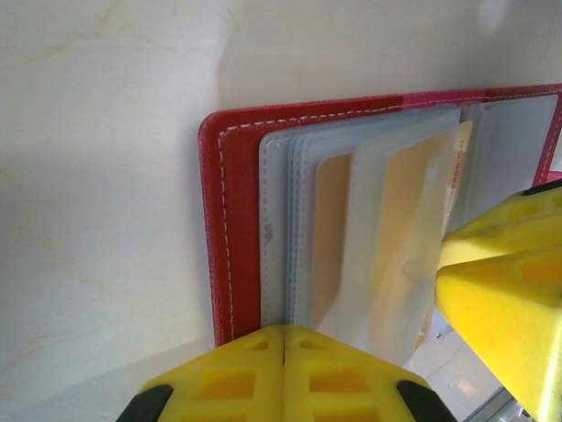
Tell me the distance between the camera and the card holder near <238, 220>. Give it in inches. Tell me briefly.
Roughly 2.9 inches.
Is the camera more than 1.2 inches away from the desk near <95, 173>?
yes
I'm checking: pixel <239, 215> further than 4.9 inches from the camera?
no
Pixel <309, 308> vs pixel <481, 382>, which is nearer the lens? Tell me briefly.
Pretty sure it's pixel <309, 308>.
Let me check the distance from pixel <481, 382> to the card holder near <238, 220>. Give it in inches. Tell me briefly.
My estimate is 10.0 inches.
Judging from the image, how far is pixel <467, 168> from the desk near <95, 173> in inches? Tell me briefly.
Approximately 4.5 inches.
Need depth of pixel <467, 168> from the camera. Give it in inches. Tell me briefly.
Depth: 4.9 inches.
